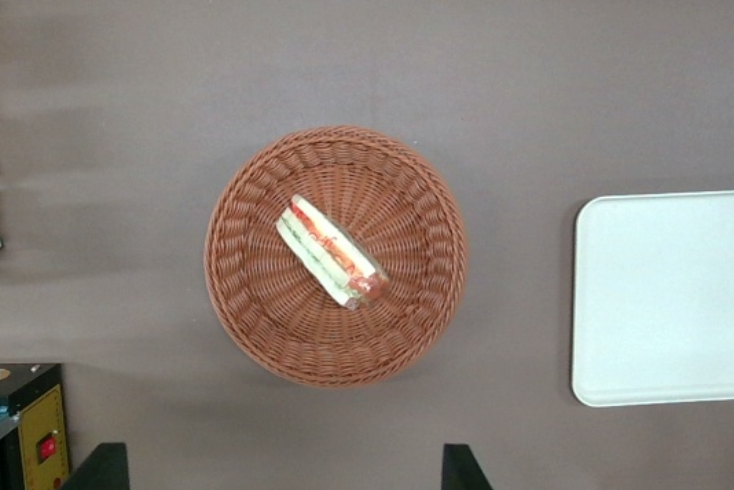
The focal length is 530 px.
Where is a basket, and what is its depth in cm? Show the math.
Location: (245, 302)
Edges: (242, 350), (428, 164)
Apparent span = sqrt((428 - 242)**2 + (350 - 164)**2) = 263 px
Physical span ~ 27.7 cm
Depth = focal length * physical span / apparent span = 530 * 27.7 / 263 = 55.8 cm
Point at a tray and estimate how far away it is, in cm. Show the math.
Location: (671, 299)
Edges: (668, 194), (668, 402)
Apparent span = 402 - 194 = 208 px
Physical span ~ 25.4 cm
Depth = focal length * physical span / apparent span = 530 * 25.4 / 208 = 64.7 cm
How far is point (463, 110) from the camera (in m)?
0.600
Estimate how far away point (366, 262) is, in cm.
54.5
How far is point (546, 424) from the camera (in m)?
0.660
